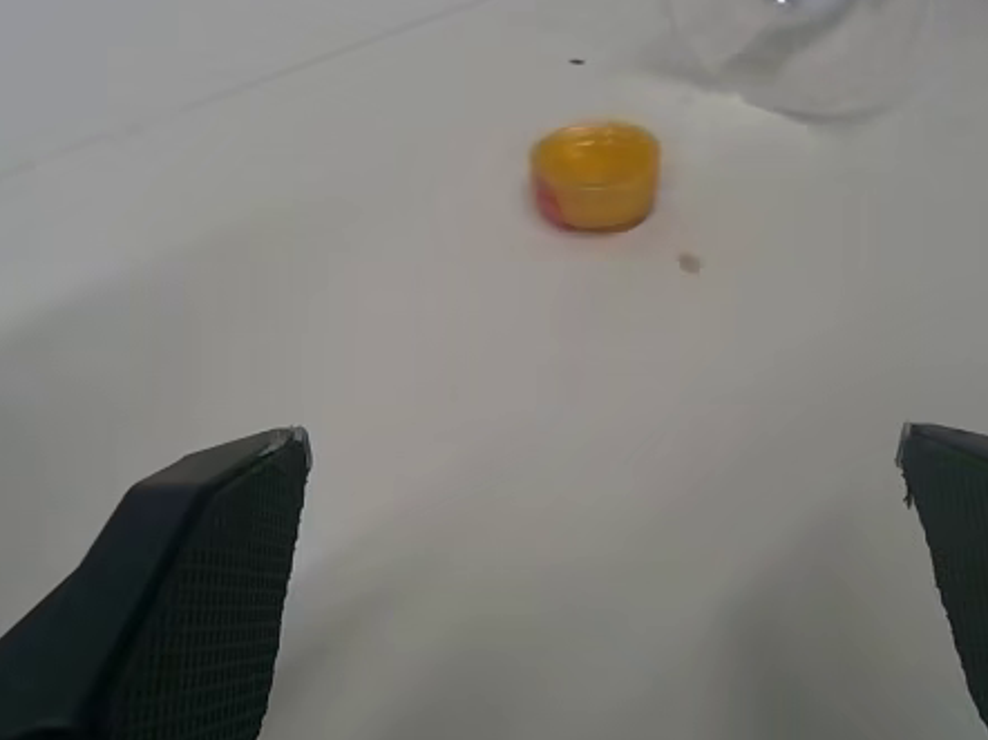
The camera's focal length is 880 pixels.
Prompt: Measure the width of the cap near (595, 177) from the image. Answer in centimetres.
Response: Around 2.8 cm, I'd say.

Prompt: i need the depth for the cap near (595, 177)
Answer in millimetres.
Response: Roughly 202 mm.

